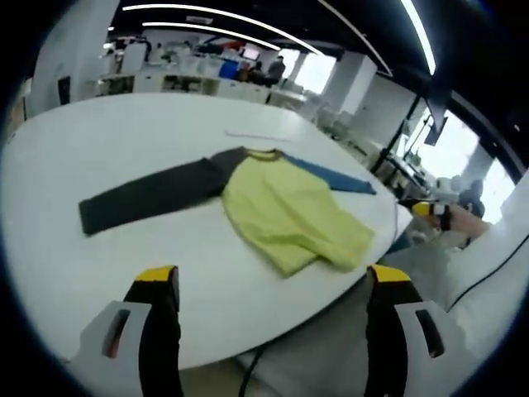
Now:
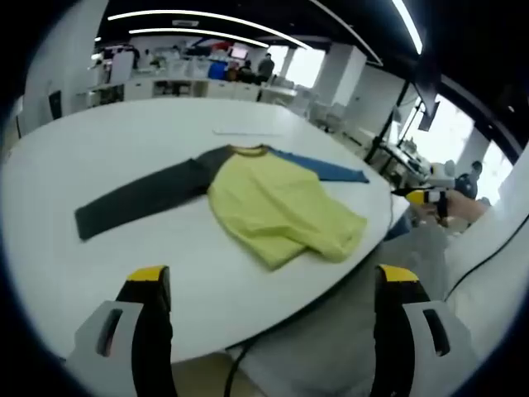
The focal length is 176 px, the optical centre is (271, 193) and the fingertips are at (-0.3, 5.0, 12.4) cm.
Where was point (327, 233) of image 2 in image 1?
[338, 243]
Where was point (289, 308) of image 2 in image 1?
[301, 315]
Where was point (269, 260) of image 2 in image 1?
[283, 267]
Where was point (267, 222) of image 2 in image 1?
[281, 229]
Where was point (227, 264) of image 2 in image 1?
[241, 269]
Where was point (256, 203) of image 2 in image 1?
[270, 209]
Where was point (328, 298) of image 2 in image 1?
[338, 304]
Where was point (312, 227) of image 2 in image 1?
[323, 237]
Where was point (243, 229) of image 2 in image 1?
[257, 235]
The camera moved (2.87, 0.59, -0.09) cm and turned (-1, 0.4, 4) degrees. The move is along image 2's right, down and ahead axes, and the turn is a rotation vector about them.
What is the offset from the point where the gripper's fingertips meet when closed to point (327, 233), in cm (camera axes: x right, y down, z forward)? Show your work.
Same point in image 1: (338, 243)
Lens distortion: too large to triangulate
Depth ≈ 34.6 cm
Right of the camera ≈ 11.6 cm
Down from the camera ≈ 8.3 cm
From the fingertips = (right, down, depth) - fingertips = (11.6, 8.3, 34.6) - (-0.3, 5.0, 12.4) = (11.9, 3.3, 22.2) cm
Would the fingertips close on that exact spot? no
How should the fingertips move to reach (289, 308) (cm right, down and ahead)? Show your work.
Same point in image 1: (301, 315)
Lens distortion: too large to triangulate
Depth ≈ 21.5 cm
Right of the camera ≈ 2.6 cm
Down from the camera ≈ 16.8 cm
From the fingertips = (right, down, depth) - fingertips = (2.6, 16.8, 21.5) - (-0.3, 5.0, 12.4) = (2.9, 11.8, 9.1) cm
Would the fingertips close on that exact spot? no
